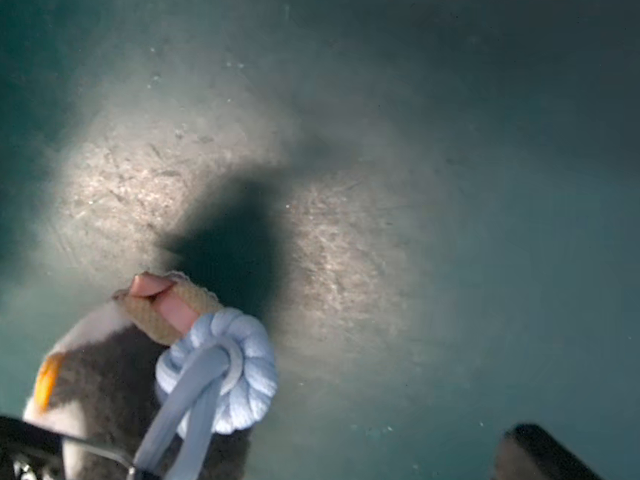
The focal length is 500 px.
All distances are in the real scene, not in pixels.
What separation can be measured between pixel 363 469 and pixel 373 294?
0.07 meters

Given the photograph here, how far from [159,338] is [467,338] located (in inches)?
4.12

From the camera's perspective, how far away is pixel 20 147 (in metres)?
0.17

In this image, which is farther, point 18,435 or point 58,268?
point 58,268

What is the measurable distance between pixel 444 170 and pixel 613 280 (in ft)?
0.20

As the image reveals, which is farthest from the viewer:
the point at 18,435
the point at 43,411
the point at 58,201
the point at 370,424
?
the point at 370,424

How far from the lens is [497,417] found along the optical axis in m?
0.20

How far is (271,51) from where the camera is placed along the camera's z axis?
0.507 feet

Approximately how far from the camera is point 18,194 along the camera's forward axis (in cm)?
18.2

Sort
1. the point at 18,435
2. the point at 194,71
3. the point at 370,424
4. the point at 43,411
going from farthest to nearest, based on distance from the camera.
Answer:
the point at 370,424, the point at 194,71, the point at 43,411, the point at 18,435

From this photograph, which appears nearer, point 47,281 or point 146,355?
point 146,355

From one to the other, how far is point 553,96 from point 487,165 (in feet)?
0.08

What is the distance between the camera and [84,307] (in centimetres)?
19.8

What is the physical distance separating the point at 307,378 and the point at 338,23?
0.397 ft

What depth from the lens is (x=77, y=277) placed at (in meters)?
0.19

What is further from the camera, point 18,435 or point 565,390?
point 565,390

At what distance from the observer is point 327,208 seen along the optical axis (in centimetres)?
17.3

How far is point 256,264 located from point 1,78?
115 mm

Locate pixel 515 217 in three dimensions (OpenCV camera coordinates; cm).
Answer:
(5.9, -0.8, 16.8)

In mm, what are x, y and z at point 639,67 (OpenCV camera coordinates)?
(86, -45, 149)

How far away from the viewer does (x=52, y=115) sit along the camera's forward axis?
0.555ft

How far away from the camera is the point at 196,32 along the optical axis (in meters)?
0.15

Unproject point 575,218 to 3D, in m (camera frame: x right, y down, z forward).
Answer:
(0.076, -0.007, 0.166)
